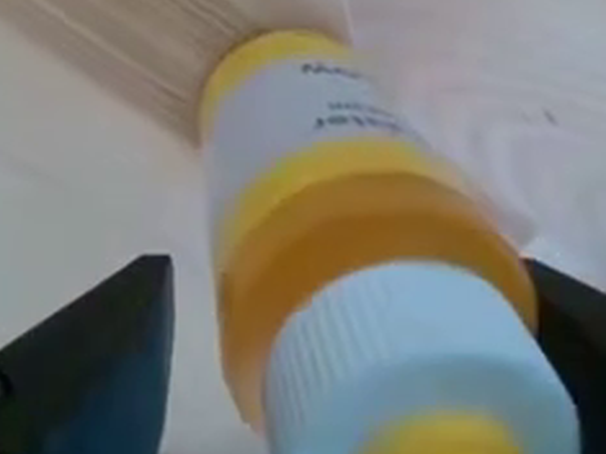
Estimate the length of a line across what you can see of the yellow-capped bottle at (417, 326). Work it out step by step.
Physical span ≈ 3.2 cm
Edges: (231, 390), (532, 288)
Span in pixels = √((532 − 231)² + (390 − 288)²) = 318 px
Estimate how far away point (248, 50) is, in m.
0.15
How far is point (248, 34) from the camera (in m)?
0.16
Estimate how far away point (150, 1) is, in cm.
15.2
